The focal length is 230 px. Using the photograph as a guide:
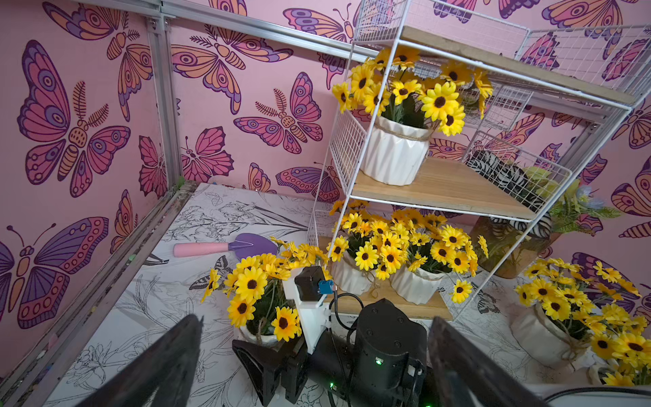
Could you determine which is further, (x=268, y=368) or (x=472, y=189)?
(x=472, y=189)

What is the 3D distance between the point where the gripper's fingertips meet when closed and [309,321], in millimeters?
210

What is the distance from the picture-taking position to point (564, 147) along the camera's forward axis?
720 mm

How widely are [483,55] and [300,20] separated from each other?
44.2 cm

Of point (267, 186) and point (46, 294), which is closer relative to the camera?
point (46, 294)

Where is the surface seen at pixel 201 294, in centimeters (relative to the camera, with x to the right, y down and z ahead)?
(-20.1, 16.0, 40.7)

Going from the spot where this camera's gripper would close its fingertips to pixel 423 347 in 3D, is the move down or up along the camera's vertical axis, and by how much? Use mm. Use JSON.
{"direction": "down", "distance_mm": 88}

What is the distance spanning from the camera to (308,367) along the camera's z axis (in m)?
0.288

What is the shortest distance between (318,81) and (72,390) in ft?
2.208

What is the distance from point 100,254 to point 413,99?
0.621 metres

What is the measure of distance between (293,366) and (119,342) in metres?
0.261

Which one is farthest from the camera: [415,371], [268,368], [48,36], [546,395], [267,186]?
[267,186]

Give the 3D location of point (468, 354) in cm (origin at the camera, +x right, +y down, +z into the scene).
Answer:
(5.2, 4.9, 7.6)

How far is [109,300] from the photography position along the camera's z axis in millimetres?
370

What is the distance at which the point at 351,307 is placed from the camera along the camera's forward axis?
0.438 m

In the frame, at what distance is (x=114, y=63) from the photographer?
41.8cm

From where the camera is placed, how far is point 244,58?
1.851 feet

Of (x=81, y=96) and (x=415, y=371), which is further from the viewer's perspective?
(x=81, y=96)

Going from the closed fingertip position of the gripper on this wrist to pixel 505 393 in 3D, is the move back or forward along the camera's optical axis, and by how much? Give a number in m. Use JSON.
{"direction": "back", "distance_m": 0.032}

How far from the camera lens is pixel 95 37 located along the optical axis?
0.370 m

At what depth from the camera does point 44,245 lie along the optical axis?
33.4 cm

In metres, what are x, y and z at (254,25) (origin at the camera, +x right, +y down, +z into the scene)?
(-0.135, -0.364, 0.510)

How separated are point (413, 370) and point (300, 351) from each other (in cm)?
12.7

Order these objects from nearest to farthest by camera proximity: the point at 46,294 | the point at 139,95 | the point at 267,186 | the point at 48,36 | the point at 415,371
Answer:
1. the point at 415,371
2. the point at 48,36
3. the point at 46,294
4. the point at 139,95
5. the point at 267,186

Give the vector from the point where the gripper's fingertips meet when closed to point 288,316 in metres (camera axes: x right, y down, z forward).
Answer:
(-0.033, 0.087, 0.189)

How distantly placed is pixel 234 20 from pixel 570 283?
84.3 cm

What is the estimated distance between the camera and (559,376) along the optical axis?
16.65 inches
